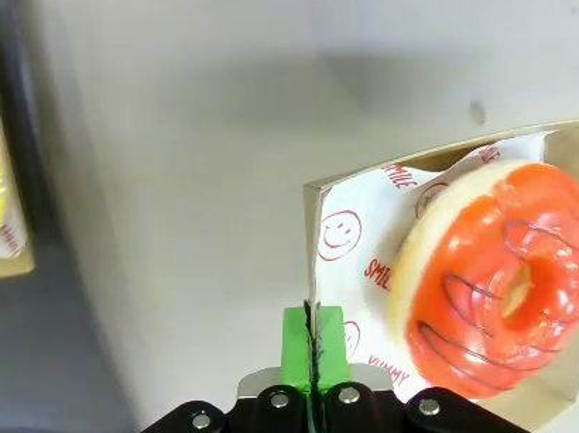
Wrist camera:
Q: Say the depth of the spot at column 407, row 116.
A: 29.3 centimeters.
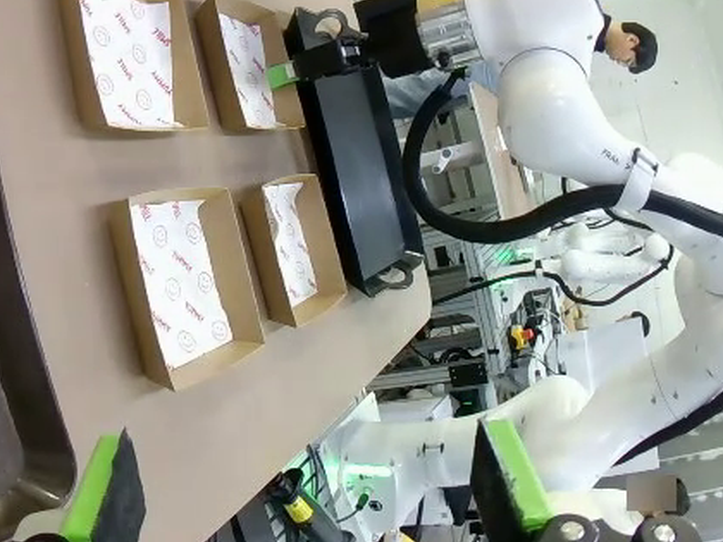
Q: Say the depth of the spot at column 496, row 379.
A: 262.9 centimeters.
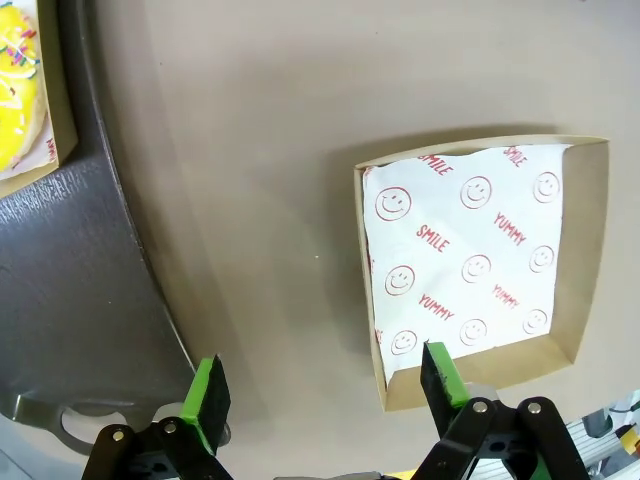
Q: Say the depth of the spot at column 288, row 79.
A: 15.3 centimeters.
